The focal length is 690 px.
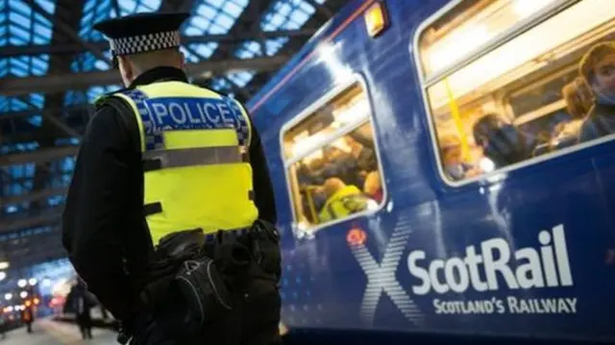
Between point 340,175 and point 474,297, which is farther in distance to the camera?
point 340,175

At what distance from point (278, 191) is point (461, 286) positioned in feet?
7.91

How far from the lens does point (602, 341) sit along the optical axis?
2.78m

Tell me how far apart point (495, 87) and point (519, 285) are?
0.93 meters

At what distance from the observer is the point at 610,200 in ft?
8.77

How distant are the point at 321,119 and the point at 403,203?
1.11 m

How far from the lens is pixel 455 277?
3471 mm

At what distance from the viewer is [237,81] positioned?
19.3 meters

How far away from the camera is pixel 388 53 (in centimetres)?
388

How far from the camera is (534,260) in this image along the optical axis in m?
3.00

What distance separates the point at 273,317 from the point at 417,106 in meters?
2.00

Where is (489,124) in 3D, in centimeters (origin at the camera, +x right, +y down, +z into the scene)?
(89, -23, 339)

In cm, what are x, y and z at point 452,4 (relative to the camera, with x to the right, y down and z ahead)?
(69, -81, 333)

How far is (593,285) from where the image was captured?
276 centimetres

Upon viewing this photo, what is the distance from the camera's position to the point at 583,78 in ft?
9.52

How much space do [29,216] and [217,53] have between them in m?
20.0

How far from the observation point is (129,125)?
184cm

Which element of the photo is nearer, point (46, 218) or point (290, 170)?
point (290, 170)

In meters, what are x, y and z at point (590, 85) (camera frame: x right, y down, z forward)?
(1.17, -0.36, 2.87)

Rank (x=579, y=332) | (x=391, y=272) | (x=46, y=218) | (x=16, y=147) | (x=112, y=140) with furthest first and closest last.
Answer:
(x=46, y=218) > (x=16, y=147) > (x=391, y=272) > (x=579, y=332) > (x=112, y=140)

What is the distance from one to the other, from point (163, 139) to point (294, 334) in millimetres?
3998

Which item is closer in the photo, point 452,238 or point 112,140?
point 112,140

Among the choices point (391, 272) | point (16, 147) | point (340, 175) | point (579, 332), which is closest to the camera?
point (579, 332)
